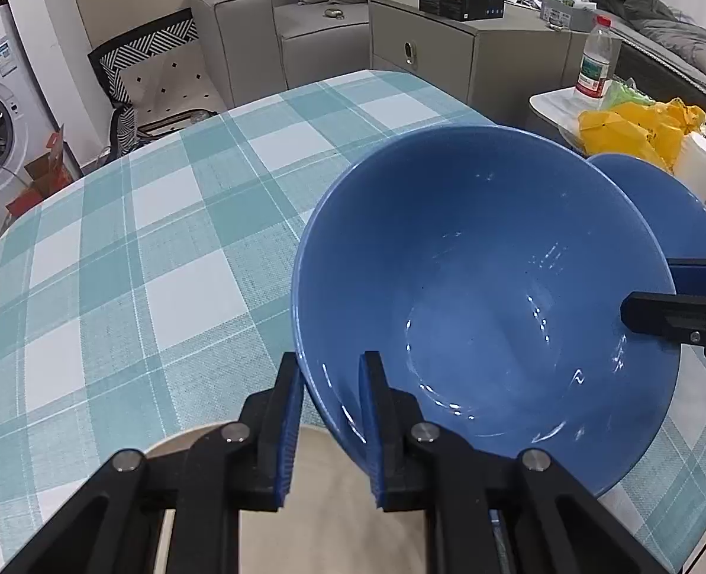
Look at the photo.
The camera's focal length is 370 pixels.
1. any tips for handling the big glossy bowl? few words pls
Grip the rim firmly; smooth surface may slip.
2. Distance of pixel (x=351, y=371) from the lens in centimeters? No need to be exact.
14
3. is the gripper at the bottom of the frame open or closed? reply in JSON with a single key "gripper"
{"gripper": "open"}
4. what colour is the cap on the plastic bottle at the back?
The bottle's cap is red.
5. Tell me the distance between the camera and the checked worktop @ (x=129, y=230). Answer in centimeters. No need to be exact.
32
